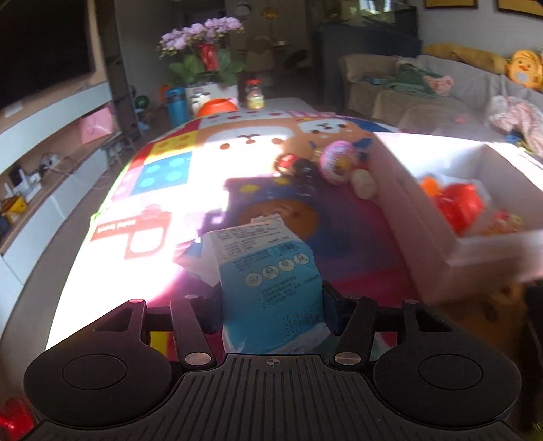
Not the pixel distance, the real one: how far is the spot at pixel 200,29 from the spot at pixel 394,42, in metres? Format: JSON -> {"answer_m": 1.692}
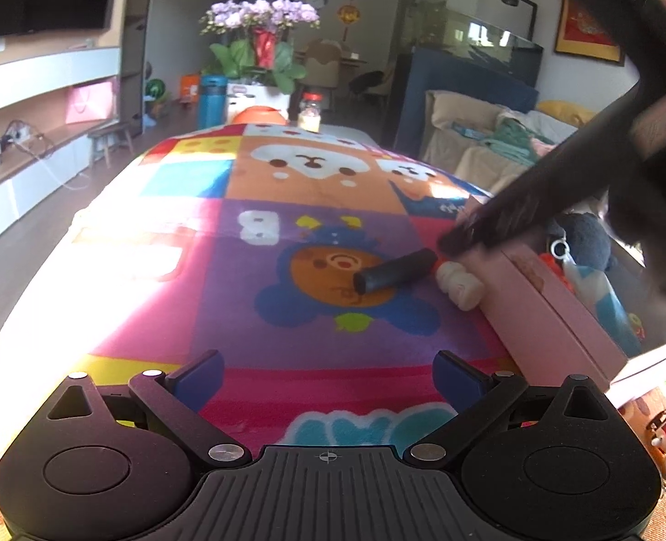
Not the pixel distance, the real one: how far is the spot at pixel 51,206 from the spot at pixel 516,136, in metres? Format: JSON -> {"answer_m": 2.244}
